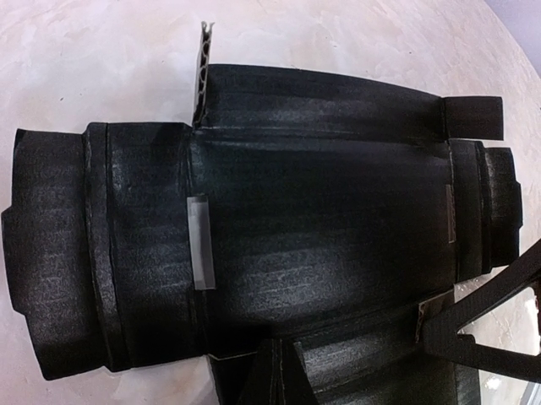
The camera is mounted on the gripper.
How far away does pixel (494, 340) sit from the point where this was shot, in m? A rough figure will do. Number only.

0.15

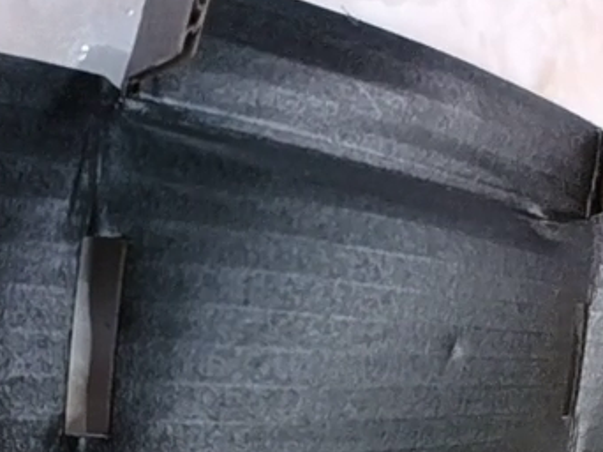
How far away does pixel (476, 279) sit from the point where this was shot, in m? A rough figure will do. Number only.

0.13

